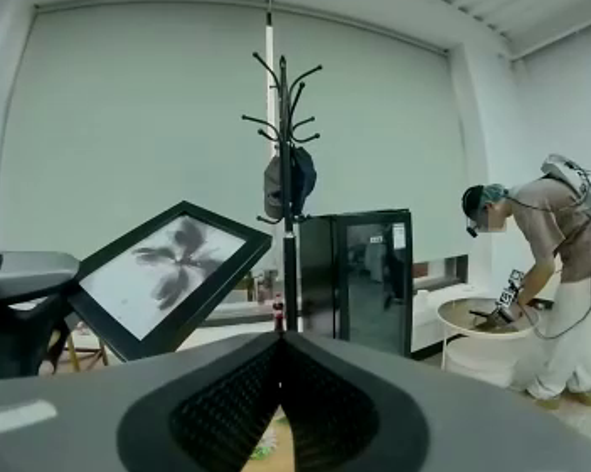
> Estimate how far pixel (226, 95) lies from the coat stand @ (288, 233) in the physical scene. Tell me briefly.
Measured in 3D, the distance from the coat stand @ (288, 233) to pixel (226, 95) is 1.0 m.
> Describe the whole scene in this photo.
A black coat stand with dark headwear hanging on it stands in front of large pale blinds, with a tilted black-framed picture to the left and a dark glass-fronted cabinet to the right. On the far right, a person wearing head-mounted gear and a backpack-like device bends over a round table. Dark gripper parts fill the bottom of the view.
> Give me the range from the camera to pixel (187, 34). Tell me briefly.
The estimated depth of pixel (187, 34) from the camera is 1.2 m.
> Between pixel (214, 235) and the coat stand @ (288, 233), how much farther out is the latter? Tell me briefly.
Subtracting the depth of pixel (214, 235) from that of the coat stand @ (288, 233) gives 0.8 m.
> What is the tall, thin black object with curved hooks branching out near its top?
A coat stand
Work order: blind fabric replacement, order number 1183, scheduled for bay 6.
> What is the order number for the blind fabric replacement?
The order number is 1183.
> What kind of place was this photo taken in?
It was taken indoors, in a room with white walls and large pale blinds.
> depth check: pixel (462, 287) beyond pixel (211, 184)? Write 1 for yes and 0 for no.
1
